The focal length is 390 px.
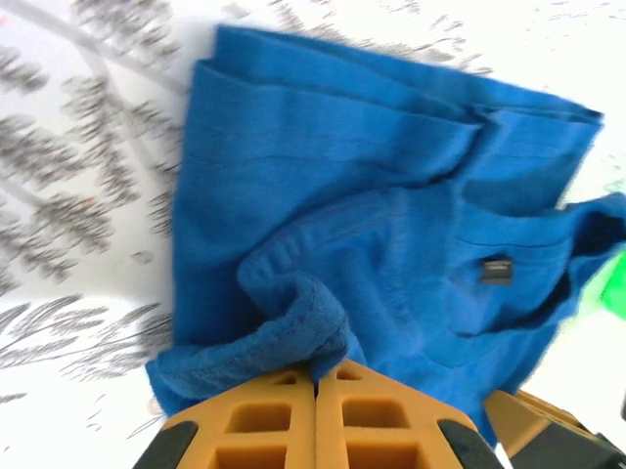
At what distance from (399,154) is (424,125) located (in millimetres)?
12

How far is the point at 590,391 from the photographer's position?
27.71 inches

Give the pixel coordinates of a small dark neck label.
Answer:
[496, 270]

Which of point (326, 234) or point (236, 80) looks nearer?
point (236, 80)

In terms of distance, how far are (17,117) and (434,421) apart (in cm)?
9.0

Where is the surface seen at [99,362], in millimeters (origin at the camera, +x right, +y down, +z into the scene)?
(-53, 32, 96)

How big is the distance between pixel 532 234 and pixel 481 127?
7.6 cm

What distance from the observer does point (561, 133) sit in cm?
18.7

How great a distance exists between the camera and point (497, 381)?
25.9cm

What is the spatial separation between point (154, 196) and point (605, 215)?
24.6 cm

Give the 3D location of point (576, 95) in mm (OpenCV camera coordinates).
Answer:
(145, -76, 206)

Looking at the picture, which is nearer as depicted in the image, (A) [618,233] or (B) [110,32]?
(B) [110,32]

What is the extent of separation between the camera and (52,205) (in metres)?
0.077

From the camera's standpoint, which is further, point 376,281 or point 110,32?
point 376,281

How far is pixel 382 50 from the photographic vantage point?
0.114 metres

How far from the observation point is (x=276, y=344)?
0.085 meters

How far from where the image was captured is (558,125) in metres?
0.182

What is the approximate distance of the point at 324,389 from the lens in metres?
0.074
